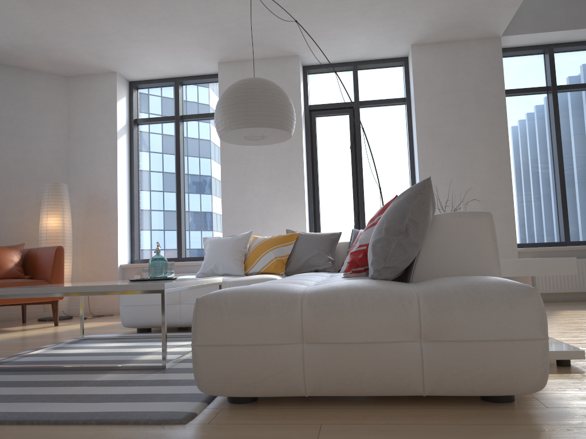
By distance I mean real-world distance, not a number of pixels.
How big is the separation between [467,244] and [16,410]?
1.93 m

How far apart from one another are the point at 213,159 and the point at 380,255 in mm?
4740

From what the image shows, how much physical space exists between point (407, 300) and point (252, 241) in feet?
10.5

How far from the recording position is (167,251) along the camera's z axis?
21.5 ft

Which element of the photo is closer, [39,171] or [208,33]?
[208,33]

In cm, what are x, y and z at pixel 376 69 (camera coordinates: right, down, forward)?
(105, -189, 637)

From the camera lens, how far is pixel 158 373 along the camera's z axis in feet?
8.09

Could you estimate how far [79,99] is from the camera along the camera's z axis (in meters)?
6.38

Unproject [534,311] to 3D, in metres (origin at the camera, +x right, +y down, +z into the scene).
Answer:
(0.81, 0.31, 1.71)

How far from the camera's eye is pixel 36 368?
266cm

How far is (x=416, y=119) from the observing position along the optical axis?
5.79m

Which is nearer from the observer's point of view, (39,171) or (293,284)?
(293,284)

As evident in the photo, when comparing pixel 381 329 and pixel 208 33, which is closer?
pixel 381 329

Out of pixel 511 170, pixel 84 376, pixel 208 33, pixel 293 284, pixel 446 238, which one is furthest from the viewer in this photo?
pixel 511 170

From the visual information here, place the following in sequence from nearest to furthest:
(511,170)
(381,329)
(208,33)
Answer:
(381,329) → (208,33) → (511,170)

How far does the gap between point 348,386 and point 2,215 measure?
5411 mm

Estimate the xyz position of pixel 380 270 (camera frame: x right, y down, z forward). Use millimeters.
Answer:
(359, 208, 2088)

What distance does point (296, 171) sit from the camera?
233 inches

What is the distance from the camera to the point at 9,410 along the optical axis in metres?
1.89

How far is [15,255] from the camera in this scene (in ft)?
16.8

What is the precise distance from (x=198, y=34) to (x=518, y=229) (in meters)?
4.26

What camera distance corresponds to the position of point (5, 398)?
2072 mm

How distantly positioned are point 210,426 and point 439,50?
5.30 metres
